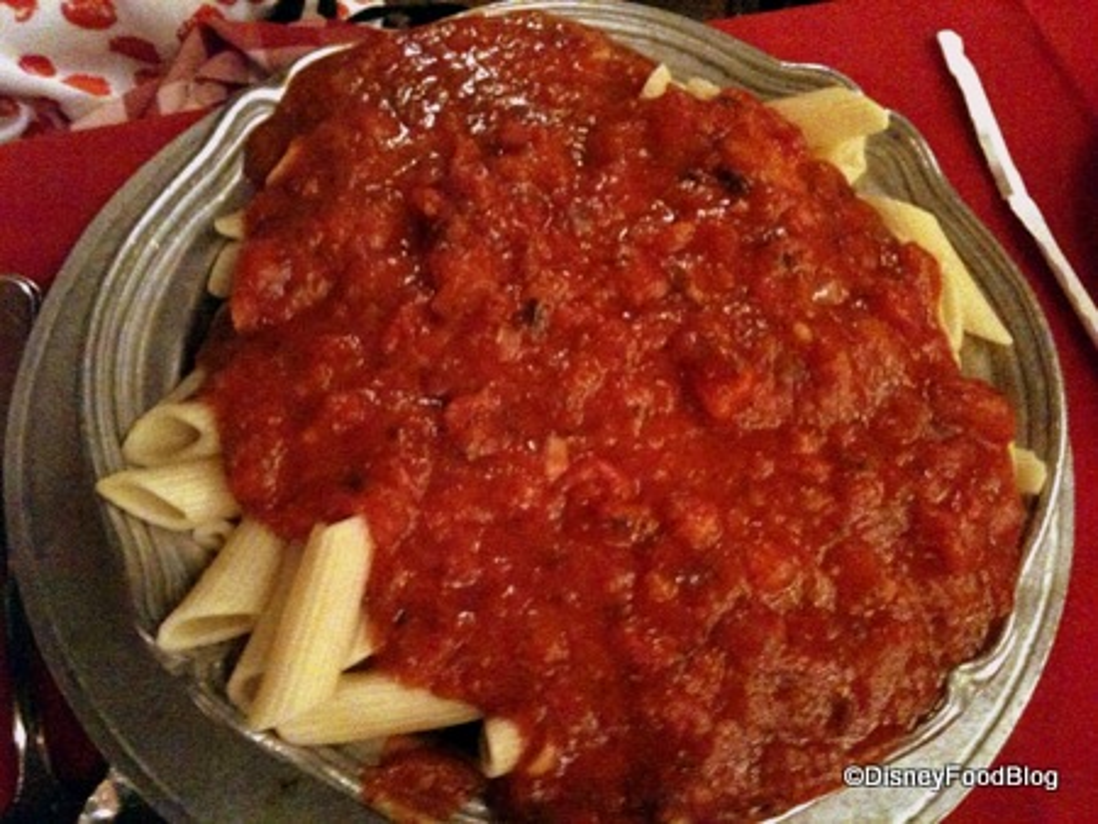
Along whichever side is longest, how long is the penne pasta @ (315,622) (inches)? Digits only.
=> 2.0
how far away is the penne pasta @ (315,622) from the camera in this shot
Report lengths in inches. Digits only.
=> 16.7
